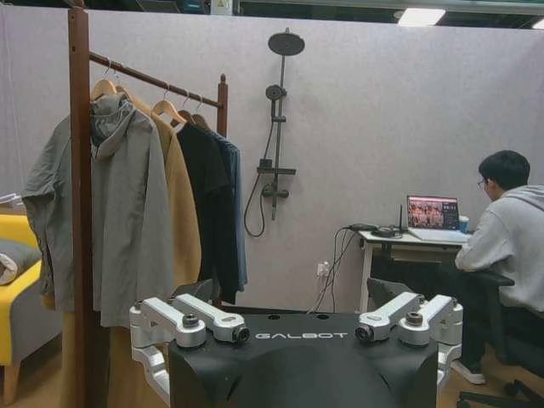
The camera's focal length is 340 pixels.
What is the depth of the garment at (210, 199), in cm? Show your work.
True size: about 64.6 cm
Edges: (200, 129), (225, 300)
Apparent size = sqrt((225 - 200)^2 + (300 - 129)^2) = 173 px
Depth = focal length * true size / apparent size = 340 * 64.6 / 173 = 127.0 cm
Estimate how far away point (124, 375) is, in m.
1.048
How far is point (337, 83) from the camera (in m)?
2.381
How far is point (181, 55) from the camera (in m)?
2.397
